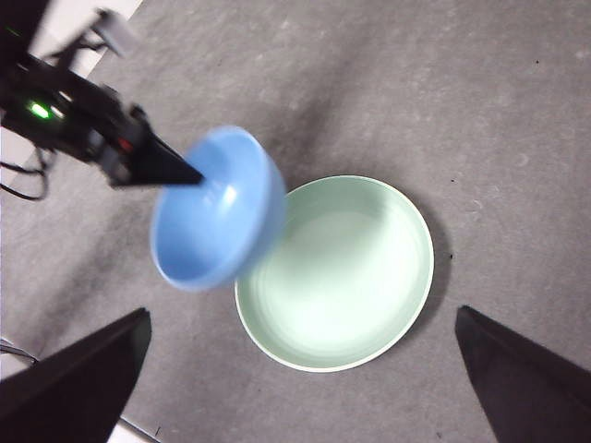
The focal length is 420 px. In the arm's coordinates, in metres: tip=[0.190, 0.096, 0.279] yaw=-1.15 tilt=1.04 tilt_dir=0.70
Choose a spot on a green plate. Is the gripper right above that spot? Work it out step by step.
Green plate: at (337, 293)
Going straight down, the gripper lands at: (446, 435)
Offset right in the image ≈ -0.075 m
Offset up in the image ≈ 0.122 m
Image right, in the arm's axes = (cos(yaw), sin(yaw)) = (cos(-1.15), sin(-1.15)) = (0.408, -0.913)
Image up, in the arm's axes = (-sin(yaw), cos(yaw)) = (0.913, 0.408)
Move = offset right × image right + offset up × image up = -0.075 × (0.408, -0.913) + 0.122 × (0.913, 0.408) = (0.081, 0.118) m
Target = tip + move = (0.190, 0.096) + (0.081, 0.118) = (0.271, 0.214) m
Distance to move = √(0.081² + 0.118²) = 0.143 m
Lined up (within 0.02 m)? 0.143 ≥ 0.02, so no
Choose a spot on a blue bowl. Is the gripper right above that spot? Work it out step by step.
Blue bowl: at (214, 226)
Going straight down, the gripper lands at: (446, 435)
Offset right in the image ≈ -0.183 m
Offset up in the image ≈ 0.190 m
Image right, in the arm's axes = (cos(yaw), sin(yaw)) = (cos(-1.15), sin(-1.15)) = (0.408, -0.913)
Image up, in the arm's axes = (-sin(yaw), cos(yaw)) = (0.913, 0.408)
Move = offset right × image right + offset up × image up = -0.183 × (0.408, -0.913) + 0.190 × (0.913, 0.408) = (0.099, 0.245) m
Target = tip + move = (0.190, 0.096) + (0.099, 0.245) = (0.289, 0.341) m
Distance to move = √(0.099² + 0.245²) = 0.264 m
Lined up (within 0.02 m)? 0.264 ≥ 0.02, so no
